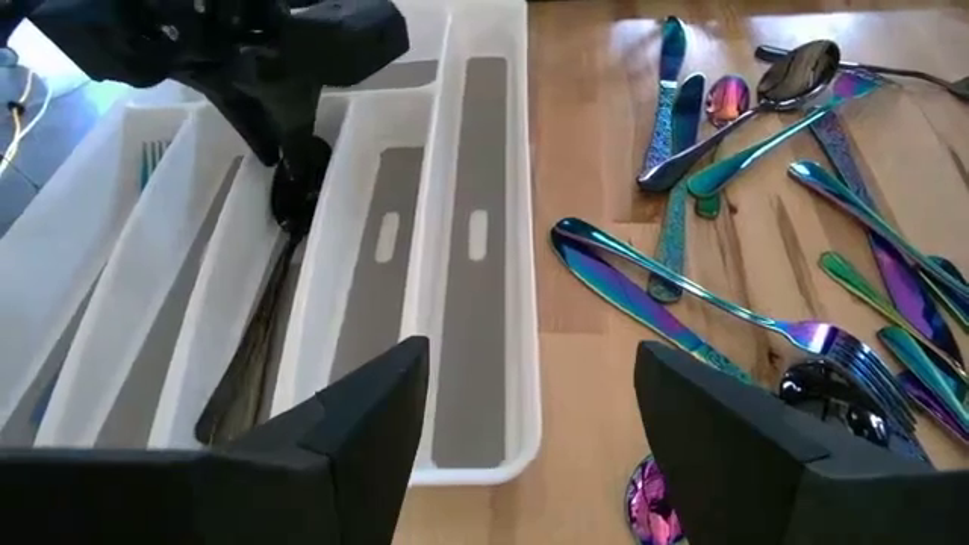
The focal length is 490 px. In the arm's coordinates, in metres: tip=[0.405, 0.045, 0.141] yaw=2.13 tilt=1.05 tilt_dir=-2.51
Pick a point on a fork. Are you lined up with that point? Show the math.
Fork: pixel (819, 338)
Going straight down, the gripper lands at: (552, 525)
Error right in the picture ≈ 0.136 m
Error up in the picture ≈ 0.073 m
Picture right, in the arm's axes = (cos(yaw), sin(yaw)) = (cos(2.13), sin(2.13)) = (-0.531, 0.848)
Picture up, in the arm's axes = (-sin(yaw), cos(yaw)) = (-0.848, -0.531)
Move = error right × picture right + error up × picture up = 0.136 × (-0.531, 0.848) + 0.073 × (-0.848, -0.531) = (-0.134, 0.077) m
Target = tip + move = (0.405, 0.045) + (-0.134, 0.077) = (0.271, 0.122) m
Distance to move = √((-0.134)² + 0.077²) = 0.155 m
Lined up (within 0.02 m)? 0.155 ≥ 0.02, so no
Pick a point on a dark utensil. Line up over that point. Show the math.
Dark utensil: pixel (798, 76)
Going straight down, the gripper lands at: (552, 525)
Error right in the picture ≈ 0.209 m
Error up in the picture ≈ 0.295 m
Picture right, in the arm's axes = (cos(yaw), sin(yaw)) = (cos(2.13), sin(2.13)) = (-0.531, 0.848)
Picture up, in the arm's axes = (-sin(yaw), cos(yaw)) = (-0.848, -0.531)
Move = error right × picture right + error up × picture up = 0.209 × (-0.531, 0.848) + 0.295 × (-0.848, -0.531) = (-0.361, 0.021) m
Target = tip + move = (0.405, 0.045) + (-0.361, 0.021) = (0.044, 0.066) m
Distance to move = √((-0.361)² + 0.021²) = 0.362 m
Lined up before the move (within 0.02 m)? 0.362 ≥ 0.02, so no
